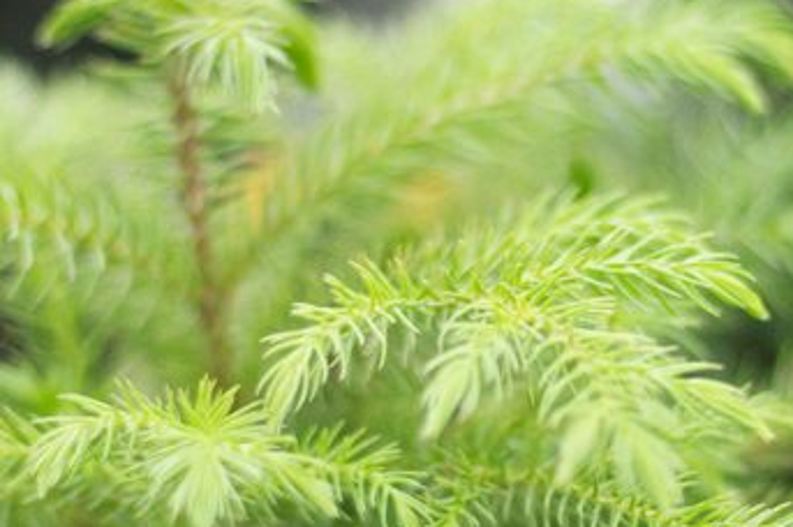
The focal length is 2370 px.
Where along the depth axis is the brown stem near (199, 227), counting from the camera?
About 37.2cm
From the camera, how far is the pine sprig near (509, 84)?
About 38.8cm
